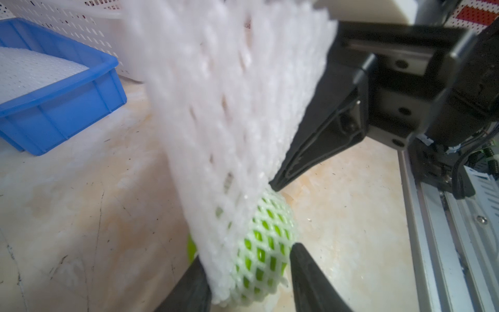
the blue tray at [47, 115] side relative to gripper (left/right): left
tool tip to the blue tray at [47, 115] along axis: 4.7 inches
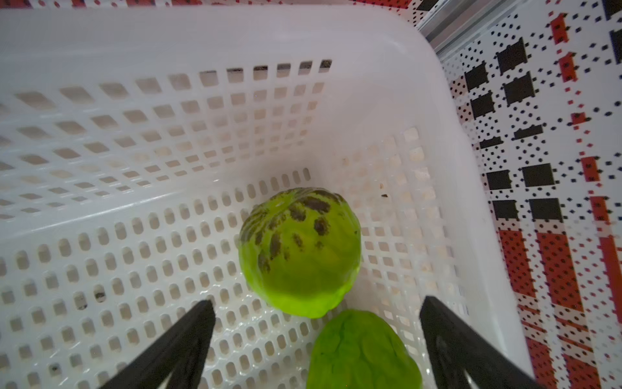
the white basket at [156, 133] side relative to gripper (left/right): left
tool tip to the white basket at [156, 133] along axis: 2.0 inches
